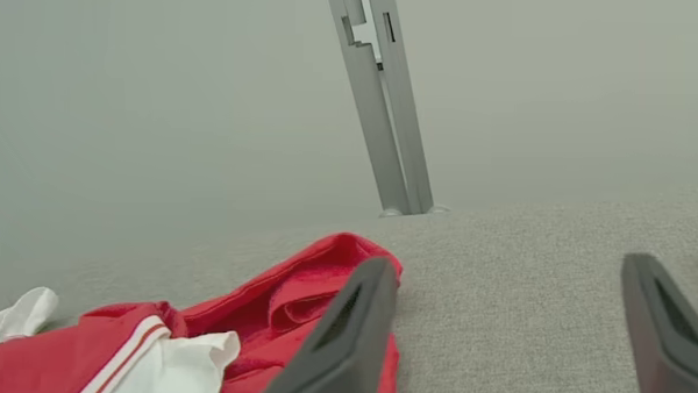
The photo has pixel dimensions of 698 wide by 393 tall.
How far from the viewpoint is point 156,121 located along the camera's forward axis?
867mm

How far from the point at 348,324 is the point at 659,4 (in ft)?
2.233

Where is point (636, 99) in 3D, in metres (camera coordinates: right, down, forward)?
(0.357, -0.125, 0.667)

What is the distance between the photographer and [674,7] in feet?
2.014

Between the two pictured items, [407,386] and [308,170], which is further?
[308,170]

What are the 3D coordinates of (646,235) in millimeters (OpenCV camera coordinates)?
(204, 26, 365)

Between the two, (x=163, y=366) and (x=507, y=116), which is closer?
(x=163, y=366)

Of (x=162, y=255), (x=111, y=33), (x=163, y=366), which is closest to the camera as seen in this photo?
(x=163, y=366)

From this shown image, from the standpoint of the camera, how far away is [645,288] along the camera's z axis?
3.40 inches

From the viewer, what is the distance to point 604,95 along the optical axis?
0.676 metres

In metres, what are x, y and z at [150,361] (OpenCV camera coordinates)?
(-0.087, 0.075, 0.280)

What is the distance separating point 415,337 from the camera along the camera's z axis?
32.2cm

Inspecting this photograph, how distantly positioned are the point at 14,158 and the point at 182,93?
298 mm

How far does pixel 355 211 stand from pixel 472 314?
1.717ft

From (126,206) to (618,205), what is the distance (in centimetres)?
74.5

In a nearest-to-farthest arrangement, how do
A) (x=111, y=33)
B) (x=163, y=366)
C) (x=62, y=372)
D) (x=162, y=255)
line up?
(x=163, y=366)
(x=62, y=372)
(x=162, y=255)
(x=111, y=33)

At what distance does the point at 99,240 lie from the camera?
97.9cm

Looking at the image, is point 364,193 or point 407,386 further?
point 364,193

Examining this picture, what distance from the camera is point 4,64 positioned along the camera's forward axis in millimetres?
892

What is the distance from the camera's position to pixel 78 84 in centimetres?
87.4

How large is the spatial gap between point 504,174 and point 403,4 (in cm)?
25.2

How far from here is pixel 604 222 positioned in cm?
39.8

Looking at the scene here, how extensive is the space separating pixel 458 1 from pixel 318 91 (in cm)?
21.8
